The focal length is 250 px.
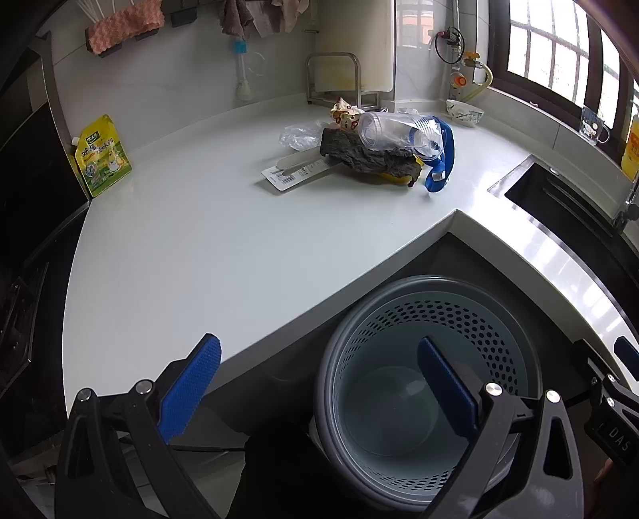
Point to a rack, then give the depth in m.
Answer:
(358, 81), 0.444 m

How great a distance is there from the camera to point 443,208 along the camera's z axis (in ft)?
0.841

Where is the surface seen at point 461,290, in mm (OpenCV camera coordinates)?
(176, 28, 268)

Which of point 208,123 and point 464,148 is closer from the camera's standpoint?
point 464,148

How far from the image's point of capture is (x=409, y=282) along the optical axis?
0.878ft

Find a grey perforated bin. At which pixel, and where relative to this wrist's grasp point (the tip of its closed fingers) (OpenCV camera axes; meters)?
(383, 406), offset (0.121, 0.228, 0.271)

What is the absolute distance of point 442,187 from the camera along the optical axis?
0.270 metres

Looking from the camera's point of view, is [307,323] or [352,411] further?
[352,411]

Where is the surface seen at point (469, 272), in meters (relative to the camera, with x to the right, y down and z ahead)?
(0.207, 0.005, 0.292)

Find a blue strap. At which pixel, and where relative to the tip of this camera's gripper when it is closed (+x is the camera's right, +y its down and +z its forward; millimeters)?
[441, 159], offset (155, -173, 130)

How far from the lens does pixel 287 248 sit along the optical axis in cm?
22.3

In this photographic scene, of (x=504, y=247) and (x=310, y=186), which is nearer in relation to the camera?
(x=504, y=247)

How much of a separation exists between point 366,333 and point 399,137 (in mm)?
238

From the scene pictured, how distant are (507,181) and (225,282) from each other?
1.493ft

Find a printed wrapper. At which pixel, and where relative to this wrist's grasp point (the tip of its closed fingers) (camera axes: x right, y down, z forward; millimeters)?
[346, 113], offset (38, -251, 162)

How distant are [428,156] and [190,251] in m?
0.298

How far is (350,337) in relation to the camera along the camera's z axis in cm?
24.9

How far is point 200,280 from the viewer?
7.98 inches

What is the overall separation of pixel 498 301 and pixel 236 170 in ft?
1.347

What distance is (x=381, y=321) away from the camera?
0.984 feet

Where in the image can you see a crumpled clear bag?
[296,136]

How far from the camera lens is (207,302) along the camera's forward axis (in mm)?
187

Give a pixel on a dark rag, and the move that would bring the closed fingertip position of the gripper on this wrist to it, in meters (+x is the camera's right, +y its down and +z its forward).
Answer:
(360, 154), offset (0.050, -0.173, 0.143)
